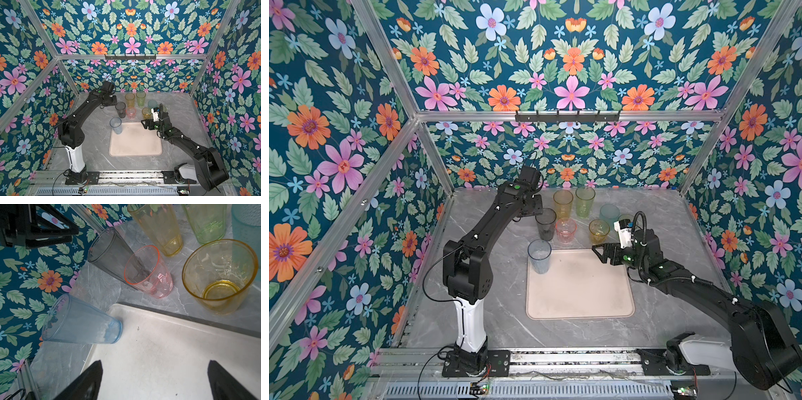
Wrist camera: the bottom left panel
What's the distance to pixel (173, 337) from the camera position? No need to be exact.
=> 22 centimeters
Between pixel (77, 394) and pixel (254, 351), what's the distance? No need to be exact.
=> 21 centimeters
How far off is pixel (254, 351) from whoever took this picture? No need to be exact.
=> 14 centimeters
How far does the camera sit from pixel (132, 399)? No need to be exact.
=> 24 centimeters
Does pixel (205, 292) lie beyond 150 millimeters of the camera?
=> yes
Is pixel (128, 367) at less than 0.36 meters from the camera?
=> yes
